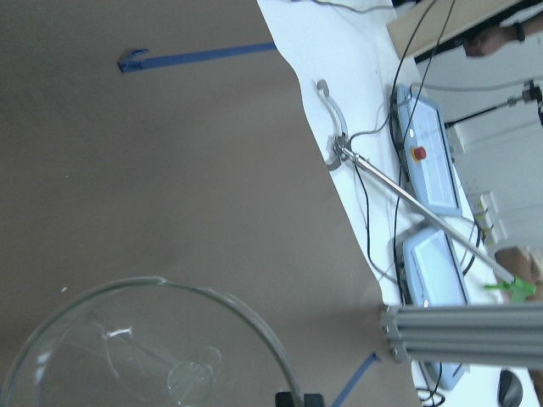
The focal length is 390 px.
Q1. Distance of the surface at 165,47 from the lens?
A1. 35.7 centimeters

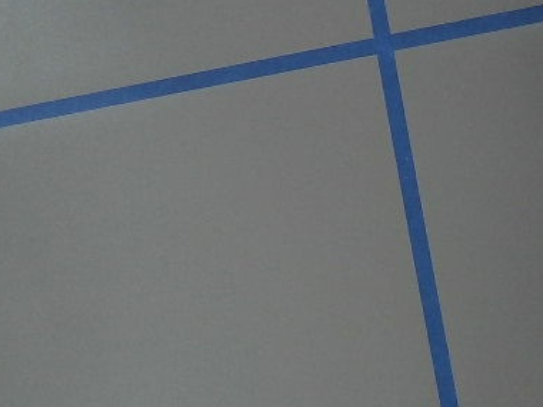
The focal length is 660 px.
Q2. Distance of the surface at 139,154 from the lens?
A2. 39.6 centimeters

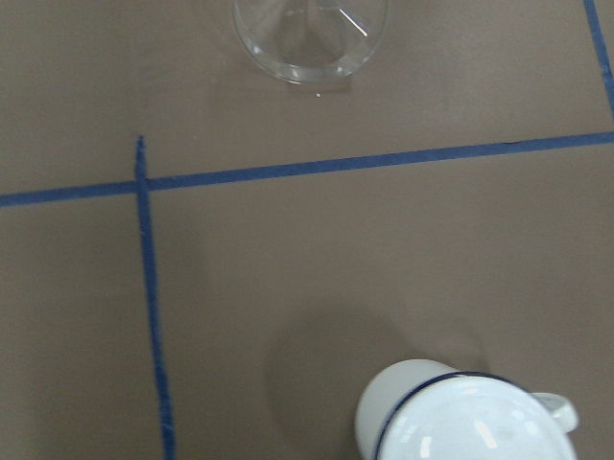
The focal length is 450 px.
Q3. Distance of the surface at 413,275 from the lens?
A3. 34.9 centimeters

